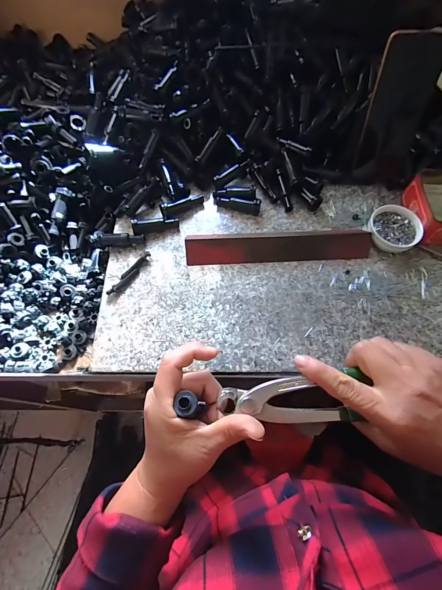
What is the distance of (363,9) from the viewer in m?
0.46

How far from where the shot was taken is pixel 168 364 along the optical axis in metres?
0.22

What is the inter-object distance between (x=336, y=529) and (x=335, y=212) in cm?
40.5

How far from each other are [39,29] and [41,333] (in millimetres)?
567

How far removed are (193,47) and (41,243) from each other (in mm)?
373

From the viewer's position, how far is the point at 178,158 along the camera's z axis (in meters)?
0.47

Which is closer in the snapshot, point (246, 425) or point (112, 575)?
point (246, 425)

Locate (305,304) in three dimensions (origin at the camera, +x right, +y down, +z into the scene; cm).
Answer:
(11.4, 1.5, 38.4)

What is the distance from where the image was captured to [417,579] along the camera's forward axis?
0.17 metres

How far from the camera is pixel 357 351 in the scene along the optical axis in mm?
225

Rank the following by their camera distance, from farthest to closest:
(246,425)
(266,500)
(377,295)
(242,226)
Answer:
1. (242,226)
2. (377,295)
3. (266,500)
4. (246,425)

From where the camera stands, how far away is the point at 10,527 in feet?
3.10

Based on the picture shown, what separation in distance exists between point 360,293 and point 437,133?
0.30 m

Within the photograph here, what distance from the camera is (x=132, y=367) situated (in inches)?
13.88

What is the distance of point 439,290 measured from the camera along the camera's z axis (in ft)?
1.29

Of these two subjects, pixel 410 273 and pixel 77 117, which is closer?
pixel 410 273

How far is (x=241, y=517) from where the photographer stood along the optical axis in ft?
0.99

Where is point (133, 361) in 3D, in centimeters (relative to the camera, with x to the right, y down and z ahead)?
(-10.7, 8.3, 35.5)

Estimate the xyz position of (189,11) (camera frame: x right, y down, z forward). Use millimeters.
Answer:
(-48, -450, 496)

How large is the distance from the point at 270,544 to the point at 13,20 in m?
0.86

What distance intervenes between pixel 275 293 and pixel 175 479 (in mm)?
252

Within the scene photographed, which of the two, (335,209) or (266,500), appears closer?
(266,500)

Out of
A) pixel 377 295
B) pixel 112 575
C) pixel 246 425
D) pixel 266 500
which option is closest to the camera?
pixel 246 425
